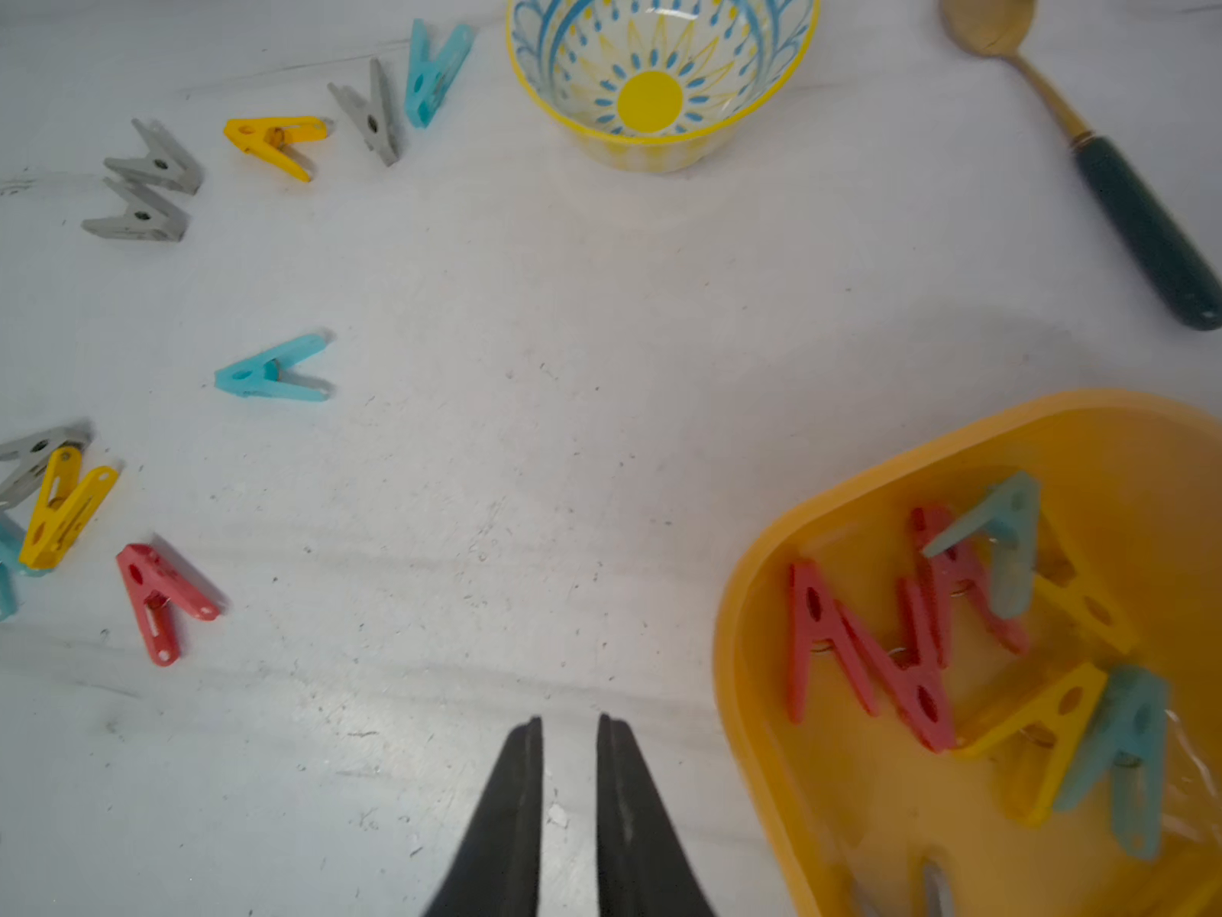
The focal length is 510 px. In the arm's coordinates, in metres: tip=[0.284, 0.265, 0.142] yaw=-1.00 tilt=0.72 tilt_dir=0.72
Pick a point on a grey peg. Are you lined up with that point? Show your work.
Grey peg: pixel (372, 116)
Spot straight below the gripper: (615, 665)
Offset right in the image ≈ -0.131 m
Offset up in the image ≈ 0.264 m
Image right, in the arm's axes = (cos(yaw), sin(yaw)) = (cos(-1.00), sin(-1.00)) = (0.540, -0.841)
Image up, in the arm's axes = (-sin(yaw), cos(yaw)) = (0.841, 0.540)
Move = offset right × image right + offset up × image up = -0.131 × (0.540, -0.841) + 0.264 × (0.841, 0.540) = (0.151, 0.253) m
Goal = tip + move = (0.284, 0.265) + (0.151, 0.253) = (0.435, 0.518) m
Length of the move = √(0.151² + 0.253²) = 0.295 m
Lined up (within 0.02 m)? 0.295 ≥ 0.02, so no
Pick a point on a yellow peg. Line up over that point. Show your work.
Yellow peg: pixel (72, 498)
Spot straight below the gripper: (615, 665)
Offset right in the image ≈ -0.276 m
Offset up in the image ≈ 0.068 m
Image right, in the arm's axes = (cos(yaw), sin(yaw)) = (cos(-1.00), sin(-1.00)) = (0.540, -0.841)
Image up, in the arm's axes = (-sin(yaw), cos(yaw)) = (0.841, 0.540)
Move = offset right × image right + offset up × image up = -0.276 × (0.540, -0.841) + 0.068 × (0.841, 0.540) = (-0.092, 0.269) m
Goal = tip + move = (0.284, 0.265) + (-0.092, 0.269) = (0.192, 0.534) m
Length of the move = √((-0.092)² + 0.269²) = 0.284 m
Already lined up (within 0.02 m)? 0.284 ≥ 0.02, so no
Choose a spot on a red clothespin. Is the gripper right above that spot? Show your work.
Red clothespin: pixel (153, 584)
Spot straight below the gripper: (615, 665)
Offset right in the image ≈ -0.219 m
Offset up in the image ≈ 0.029 m
Image right, in the arm's axes = (cos(yaw), sin(yaw)) = (cos(-1.00), sin(-1.00)) = (0.540, -0.841)
Image up, in the arm's axes = (-sin(yaw), cos(yaw)) = (0.841, 0.540)
Move = offset right × image right + offset up × image up = -0.219 × (0.540, -0.841) + 0.029 × (0.841, 0.540) = (-0.094, 0.200) m
Goal = tip + move = (0.284, 0.265) + (-0.094, 0.200) = (0.190, 0.465) m
Length of the move = √((-0.094)² + 0.200²) = 0.221 m
Lined up (within 0.02 m)? 0.221 ≥ 0.02, so no
